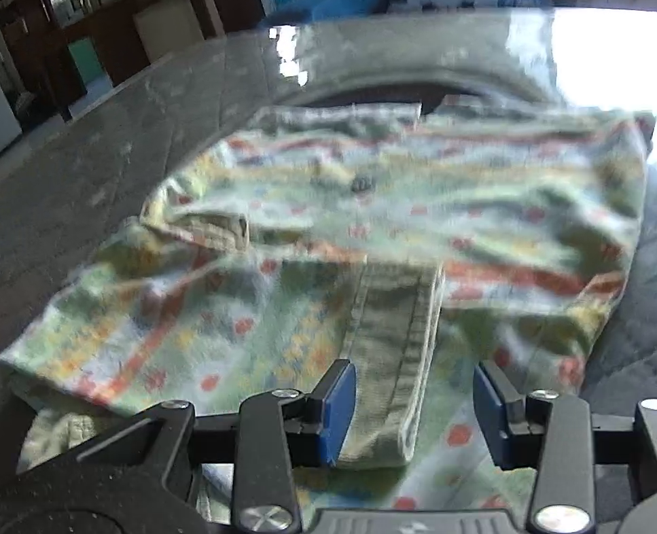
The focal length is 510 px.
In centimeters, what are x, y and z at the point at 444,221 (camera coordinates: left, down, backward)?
(-6.1, -2.4, -26.3)

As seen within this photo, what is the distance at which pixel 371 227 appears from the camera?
27.9cm

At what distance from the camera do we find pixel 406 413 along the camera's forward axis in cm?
16.8

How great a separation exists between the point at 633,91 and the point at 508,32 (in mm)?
196

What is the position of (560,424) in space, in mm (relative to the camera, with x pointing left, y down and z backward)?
(-39, 28, -78)

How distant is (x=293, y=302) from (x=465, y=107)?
0.221m

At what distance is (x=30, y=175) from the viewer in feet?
1.941

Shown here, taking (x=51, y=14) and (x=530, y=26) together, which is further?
(x=51, y=14)

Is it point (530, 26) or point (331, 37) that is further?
point (331, 37)

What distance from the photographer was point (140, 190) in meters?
0.420

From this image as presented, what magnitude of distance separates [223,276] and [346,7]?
63.03 inches

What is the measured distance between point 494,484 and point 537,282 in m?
0.093

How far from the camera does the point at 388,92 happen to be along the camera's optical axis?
42.6 cm

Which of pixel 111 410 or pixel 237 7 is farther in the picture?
pixel 237 7

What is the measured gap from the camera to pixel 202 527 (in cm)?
5.6

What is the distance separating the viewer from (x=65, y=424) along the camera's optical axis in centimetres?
19.9

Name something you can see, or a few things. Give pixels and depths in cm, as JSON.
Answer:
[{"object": "plain green cuffed sleeve", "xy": [393, 350], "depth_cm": 19.1}]

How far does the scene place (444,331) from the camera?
19.5cm
